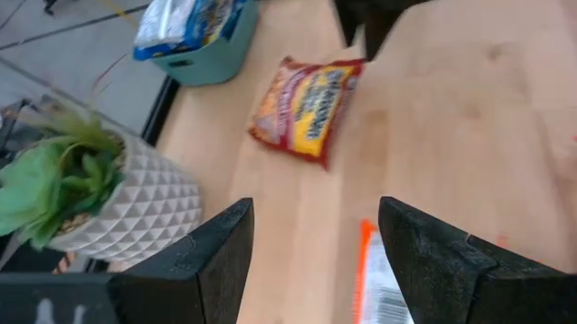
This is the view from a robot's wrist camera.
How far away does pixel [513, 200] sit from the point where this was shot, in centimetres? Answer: 25.8 centimetres
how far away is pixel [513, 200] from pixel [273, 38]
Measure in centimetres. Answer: 39.6 centimetres
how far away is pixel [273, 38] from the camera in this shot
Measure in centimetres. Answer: 48.6 centimetres
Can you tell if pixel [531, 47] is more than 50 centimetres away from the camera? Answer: no
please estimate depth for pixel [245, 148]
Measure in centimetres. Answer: 39.8 centimetres
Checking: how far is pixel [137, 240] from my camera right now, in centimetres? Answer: 29.8 centimetres
